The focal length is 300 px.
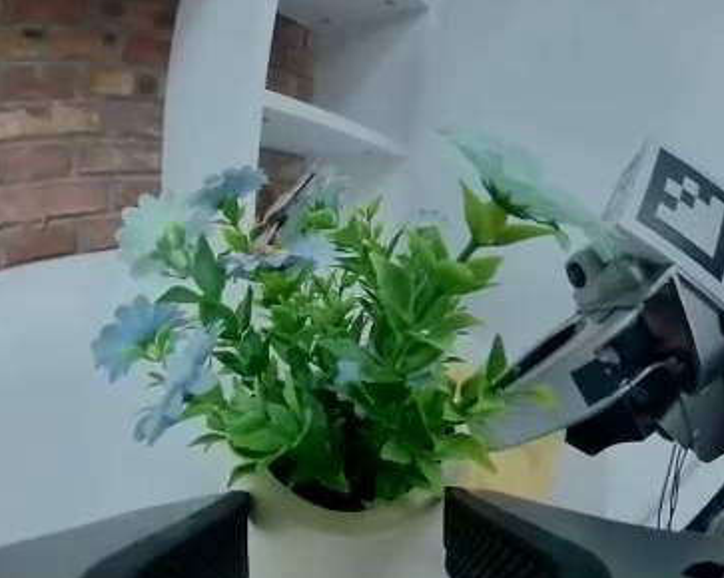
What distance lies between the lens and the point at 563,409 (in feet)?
0.404

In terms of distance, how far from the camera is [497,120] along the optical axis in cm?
38.4

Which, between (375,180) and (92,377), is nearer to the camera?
(92,377)

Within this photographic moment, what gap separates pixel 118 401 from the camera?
19.3cm

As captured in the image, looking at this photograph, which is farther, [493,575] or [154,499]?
[154,499]

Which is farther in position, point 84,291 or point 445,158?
point 445,158

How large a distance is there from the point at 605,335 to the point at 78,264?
54.7 centimetres

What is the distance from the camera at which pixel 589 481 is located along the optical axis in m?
0.204

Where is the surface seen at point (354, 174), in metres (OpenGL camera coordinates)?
(-0.013, 0.200, -0.522)

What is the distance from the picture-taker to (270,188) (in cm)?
63.9

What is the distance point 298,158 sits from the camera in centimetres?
59.8

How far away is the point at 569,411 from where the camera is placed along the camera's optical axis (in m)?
0.122

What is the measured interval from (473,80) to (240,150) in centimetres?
34.1

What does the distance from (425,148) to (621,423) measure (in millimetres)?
428

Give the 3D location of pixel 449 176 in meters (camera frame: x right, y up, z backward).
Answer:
(0.127, 0.167, -0.433)

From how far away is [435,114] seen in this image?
43.0 cm

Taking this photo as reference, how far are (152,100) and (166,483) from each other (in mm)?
545

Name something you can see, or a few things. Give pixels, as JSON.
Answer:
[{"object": "leafy plant", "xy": [324, 357]}, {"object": "flower pot", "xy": [340, 573]}]
